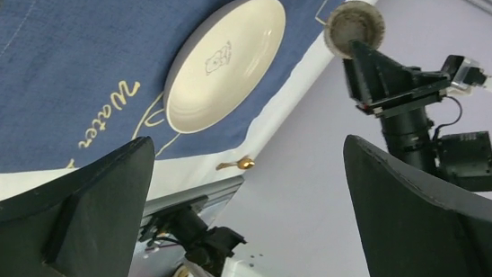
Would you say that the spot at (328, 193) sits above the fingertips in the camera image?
No.
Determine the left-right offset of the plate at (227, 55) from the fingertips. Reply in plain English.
Close to 26 mm left.
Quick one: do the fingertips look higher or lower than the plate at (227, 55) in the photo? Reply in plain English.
The fingertips are lower in the photo.
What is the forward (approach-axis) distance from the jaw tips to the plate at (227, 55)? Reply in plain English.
254 mm forward.
